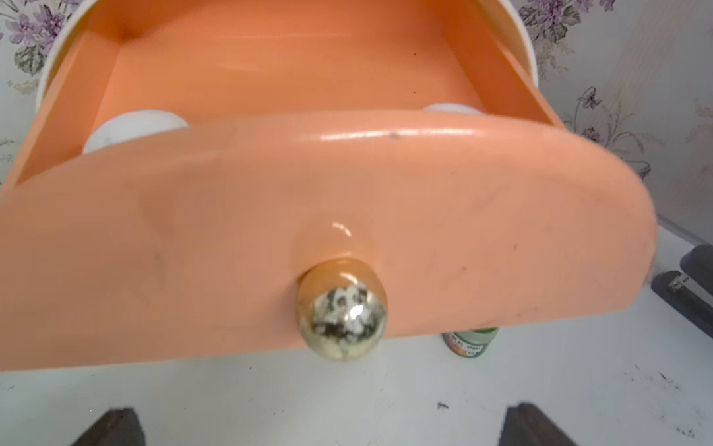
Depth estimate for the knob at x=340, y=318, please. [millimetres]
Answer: Close to 105 mm.
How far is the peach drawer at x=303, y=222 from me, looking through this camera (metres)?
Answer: That's 0.098 m.
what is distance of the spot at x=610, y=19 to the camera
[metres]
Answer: 0.477 m from the camera.
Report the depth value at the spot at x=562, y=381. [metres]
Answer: Maybe 0.336 m.
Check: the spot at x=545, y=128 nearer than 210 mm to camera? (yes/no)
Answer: yes
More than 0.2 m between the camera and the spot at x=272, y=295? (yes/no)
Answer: no
